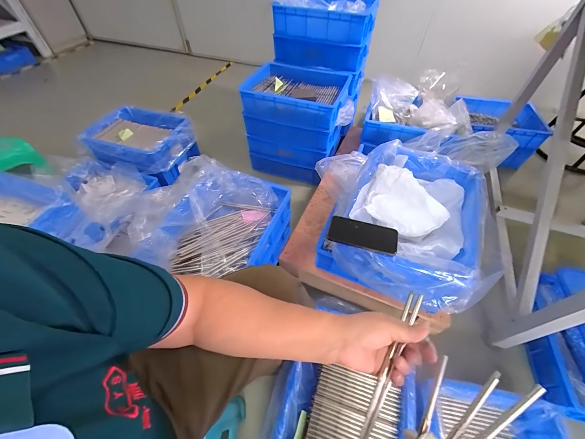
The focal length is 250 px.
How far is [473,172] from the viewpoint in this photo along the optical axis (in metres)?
0.741

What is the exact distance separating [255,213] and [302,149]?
1.444 ft

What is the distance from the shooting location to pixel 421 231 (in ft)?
2.209

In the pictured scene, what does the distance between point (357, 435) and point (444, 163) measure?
0.775 metres

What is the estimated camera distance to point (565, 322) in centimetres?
60.0

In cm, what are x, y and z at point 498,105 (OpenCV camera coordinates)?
(109.8, -60.7, 135.1)

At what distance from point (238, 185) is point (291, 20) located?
0.724m

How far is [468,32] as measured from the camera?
5.392 feet

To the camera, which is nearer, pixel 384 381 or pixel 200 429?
pixel 384 381

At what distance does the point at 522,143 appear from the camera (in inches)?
49.18

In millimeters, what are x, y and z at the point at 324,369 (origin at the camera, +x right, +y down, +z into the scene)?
(90, 418, 707)

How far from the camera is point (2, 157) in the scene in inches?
46.53

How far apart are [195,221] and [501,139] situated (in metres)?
1.032

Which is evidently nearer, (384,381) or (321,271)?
(384,381)

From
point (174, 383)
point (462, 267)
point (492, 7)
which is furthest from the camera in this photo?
point (492, 7)

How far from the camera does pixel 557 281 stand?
840mm

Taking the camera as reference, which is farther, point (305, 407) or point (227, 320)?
point (305, 407)

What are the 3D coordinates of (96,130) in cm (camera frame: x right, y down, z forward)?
(-101.8, -46.4, 131.9)

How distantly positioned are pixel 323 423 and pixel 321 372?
0.110m

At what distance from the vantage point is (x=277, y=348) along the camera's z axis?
0.338 metres

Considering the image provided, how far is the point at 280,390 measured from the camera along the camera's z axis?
672 mm

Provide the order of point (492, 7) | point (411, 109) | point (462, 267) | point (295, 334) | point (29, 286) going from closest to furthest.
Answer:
point (29, 286) < point (295, 334) < point (462, 267) < point (411, 109) < point (492, 7)

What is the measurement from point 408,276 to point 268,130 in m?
0.832
